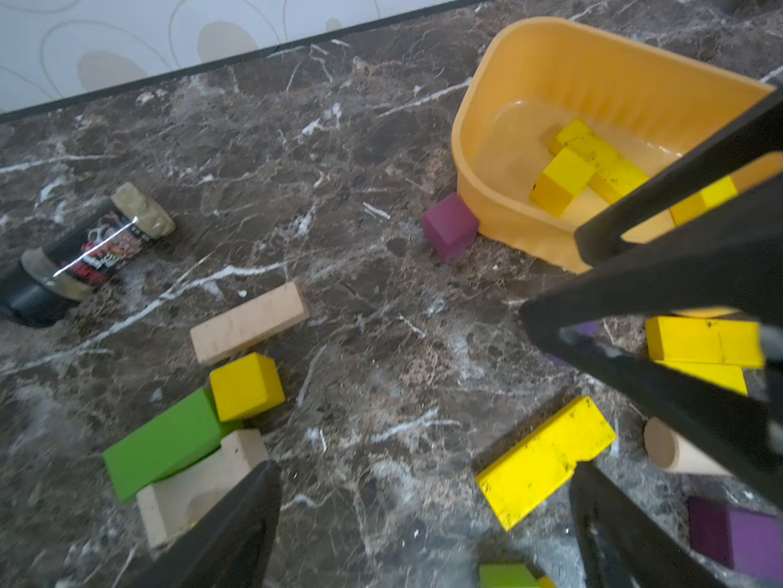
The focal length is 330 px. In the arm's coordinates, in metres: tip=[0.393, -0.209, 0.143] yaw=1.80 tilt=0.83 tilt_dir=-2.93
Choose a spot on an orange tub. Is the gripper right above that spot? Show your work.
Orange tub: at (557, 72)
Where the gripper would land: (420, 448)
Gap right in the image ≈ 0.114 m
Gap up in the image ≈ 0.271 m
Image right, in the arm's axes = (cos(yaw), sin(yaw)) = (cos(1.80), sin(1.80)) = (-0.227, 0.974)
Image up, in the arm's axes = (-sin(yaw), cos(yaw)) = (-0.974, -0.227)
Move = gap right * image right + gap up * image up = 0.114 * (-0.227, 0.974) + 0.271 * (-0.974, -0.227) = (-0.290, 0.050) m
New position = tip + move = (0.393, -0.209) + (-0.290, 0.050) = (0.103, -0.159) m
Distance to move = sqrt((-0.290)^2 + 0.050^2) = 0.294 m
Lined up (within 0.02 m)? 0.294 >= 0.02, so no
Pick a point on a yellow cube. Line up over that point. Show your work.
Yellow cube: at (244, 382)
Where the gripper would land: (420, 448)
Gap right in the image ≈ -0.109 m
Gap up in the image ≈ 0.037 m
Image right, in the arm's axes = (cos(yaw), sin(yaw)) = (cos(1.80), sin(1.80)) = (-0.227, 0.974)
Image up, in the arm's axes = (-sin(yaw), cos(yaw)) = (-0.974, -0.227)
Move = gap right * image right + gap up * image up = -0.109 * (-0.227, 0.974) + 0.037 * (-0.974, -0.227) = (-0.011, -0.115) m
New position = tip + move = (0.393, -0.209) + (-0.011, -0.115) = (0.382, -0.324) m
Distance to move = sqrt((-0.011)^2 + (-0.115)^2) = 0.116 m
Already lined up (within 0.02 m)? 0.116 >= 0.02, so no
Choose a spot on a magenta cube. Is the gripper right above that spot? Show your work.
Magenta cube: at (733, 535)
Where the gripper would land: (420, 448)
Gap right in the image ≈ 0.173 m
Gap up in the image ≈ -0.040 m
Image right, in the arm's axes = (cos(yaw), sin(yaw)) = (cos(1.80), sin(1.80)) = (-0.227, 0.974)
Image up, in the arm's axes = (-sin(yaw), cos(yaw)) = (-0.974, -0.227)
Move = gap right * image right + gap up * image up = 0.173 * (-0.227, 0.974) + (-0.040) * (-0.974, -0.227) = (0.000, 0.178) m
New position = tip + move = (0.393, -0.209) + (0.000, 0.178) = (0.393, -0.031) m
Distance to move = sqrt(0.000^2 + 0.178^2) = 0.178 m
Lined up (within 0.02 m)? 0.178 >= 0.02, so no
